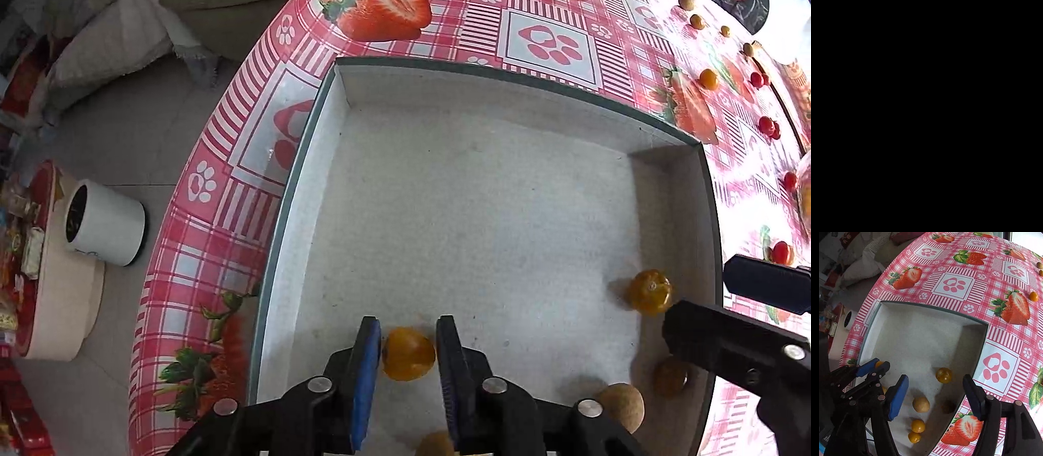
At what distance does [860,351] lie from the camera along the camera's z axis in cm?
18.7

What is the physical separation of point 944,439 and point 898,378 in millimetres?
147

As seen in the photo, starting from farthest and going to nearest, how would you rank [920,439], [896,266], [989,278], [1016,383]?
[896,266], [989,278], [920,439], [1016,383]

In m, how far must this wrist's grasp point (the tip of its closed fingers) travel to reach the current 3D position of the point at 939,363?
0.040

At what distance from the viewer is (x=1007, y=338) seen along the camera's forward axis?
139 millimetres

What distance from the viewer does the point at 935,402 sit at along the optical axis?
15.2 cm

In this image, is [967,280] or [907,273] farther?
[907,273]

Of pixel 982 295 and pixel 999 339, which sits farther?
pixel 982 295

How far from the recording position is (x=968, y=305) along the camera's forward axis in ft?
0.569

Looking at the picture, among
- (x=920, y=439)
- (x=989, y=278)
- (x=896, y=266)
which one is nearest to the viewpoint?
(x=920, y=439)

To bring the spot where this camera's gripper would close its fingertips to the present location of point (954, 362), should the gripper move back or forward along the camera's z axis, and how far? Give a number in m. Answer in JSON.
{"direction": "forward", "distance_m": 0.031}

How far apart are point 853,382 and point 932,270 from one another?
0.362m

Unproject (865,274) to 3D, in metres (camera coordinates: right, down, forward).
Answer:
(-0.948, -1.005, 1.064)

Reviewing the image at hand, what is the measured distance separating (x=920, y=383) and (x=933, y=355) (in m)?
0.052

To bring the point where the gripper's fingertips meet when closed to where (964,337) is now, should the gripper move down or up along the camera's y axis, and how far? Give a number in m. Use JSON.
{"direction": "up", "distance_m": 0.054}

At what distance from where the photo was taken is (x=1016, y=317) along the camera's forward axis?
13.9cm

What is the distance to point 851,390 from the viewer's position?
9.7cm

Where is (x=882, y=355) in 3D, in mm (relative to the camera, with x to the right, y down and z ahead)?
(-102, 23, 206)

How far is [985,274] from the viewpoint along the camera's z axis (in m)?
0.174

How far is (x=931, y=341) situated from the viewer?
17.6 centimetres

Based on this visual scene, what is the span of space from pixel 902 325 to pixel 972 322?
5.11 inches

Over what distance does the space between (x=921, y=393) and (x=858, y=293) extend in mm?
1775

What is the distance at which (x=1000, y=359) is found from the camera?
13.8cm

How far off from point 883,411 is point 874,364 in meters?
0.140

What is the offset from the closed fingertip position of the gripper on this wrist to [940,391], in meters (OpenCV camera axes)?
(0.007, 0.031, 0.027)

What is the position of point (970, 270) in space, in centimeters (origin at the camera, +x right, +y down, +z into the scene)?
(8.8, -17.0, 18.8)

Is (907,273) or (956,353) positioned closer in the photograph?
(956,353)
